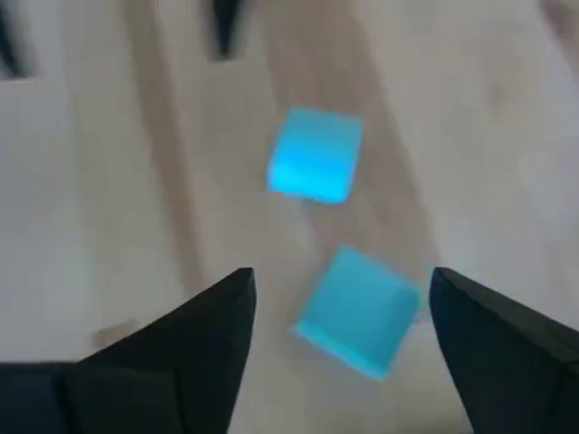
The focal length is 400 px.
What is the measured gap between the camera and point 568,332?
67mm

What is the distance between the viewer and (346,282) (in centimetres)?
12.2

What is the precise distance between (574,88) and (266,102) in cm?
13.7

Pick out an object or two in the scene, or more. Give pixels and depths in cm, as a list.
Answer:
- cube (358,308): 11.9 cm

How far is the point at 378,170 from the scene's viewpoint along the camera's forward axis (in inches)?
6.32

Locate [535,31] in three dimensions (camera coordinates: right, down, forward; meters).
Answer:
(0.115, -0.087, 0.177)

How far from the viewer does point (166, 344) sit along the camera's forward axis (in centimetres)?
6.4

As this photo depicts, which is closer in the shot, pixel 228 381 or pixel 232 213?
pixel 228 381

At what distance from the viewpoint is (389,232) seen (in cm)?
15.3

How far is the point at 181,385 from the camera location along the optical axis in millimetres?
59

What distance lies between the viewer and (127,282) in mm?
152

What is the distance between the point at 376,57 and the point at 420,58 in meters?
0.020

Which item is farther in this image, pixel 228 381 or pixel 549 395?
pixel 228 381

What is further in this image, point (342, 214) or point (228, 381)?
point (342, 214)

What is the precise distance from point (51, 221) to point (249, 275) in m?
0.104

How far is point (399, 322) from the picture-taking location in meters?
0.117

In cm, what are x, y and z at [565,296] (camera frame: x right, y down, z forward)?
(10.5, 3.0, 14.3)

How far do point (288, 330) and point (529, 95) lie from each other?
0.474ft
